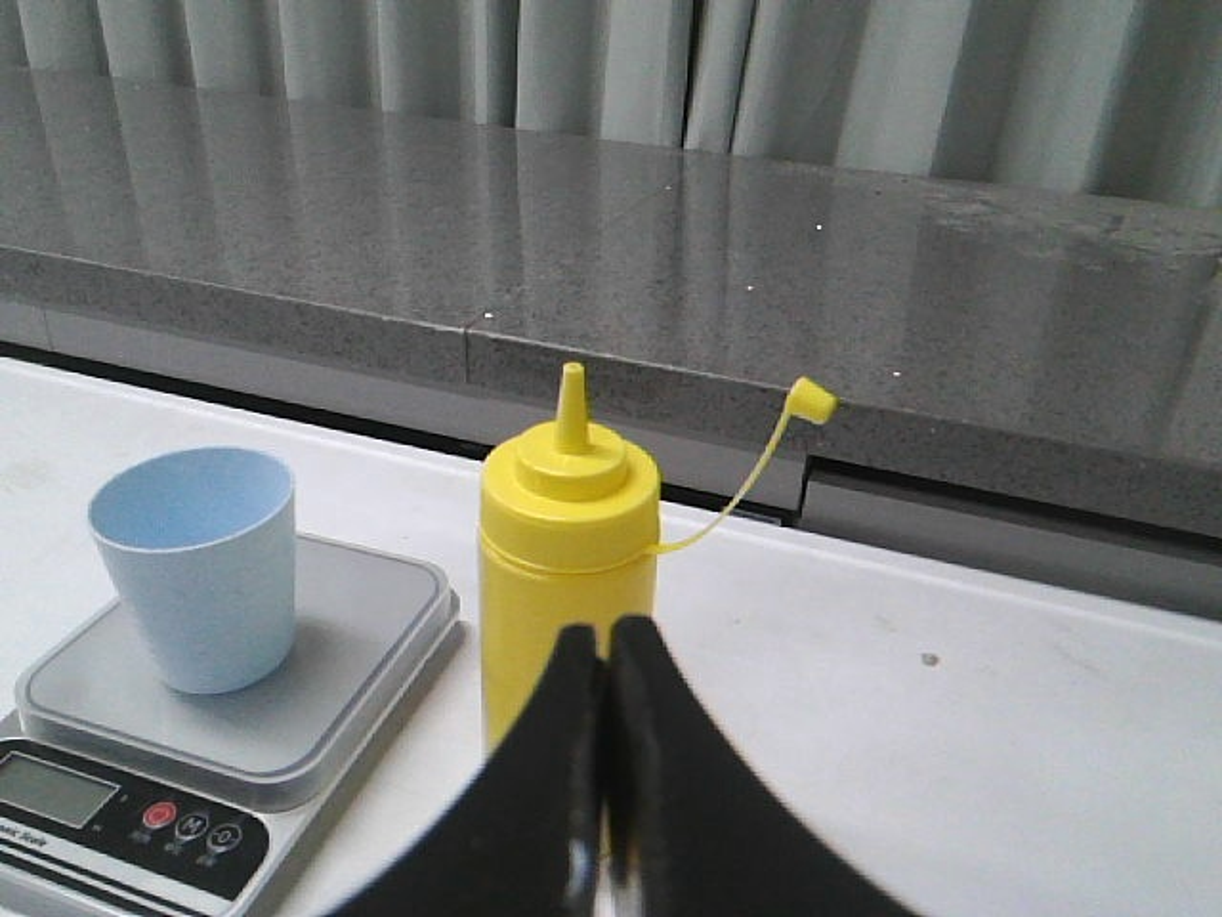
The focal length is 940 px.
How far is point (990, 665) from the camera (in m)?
0.483
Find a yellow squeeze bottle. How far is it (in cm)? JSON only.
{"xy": [569, 491], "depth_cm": 30.1}
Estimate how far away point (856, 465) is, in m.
0.585
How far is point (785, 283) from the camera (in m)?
0.705
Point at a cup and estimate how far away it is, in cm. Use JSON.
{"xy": [193, 526], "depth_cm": 39.9}
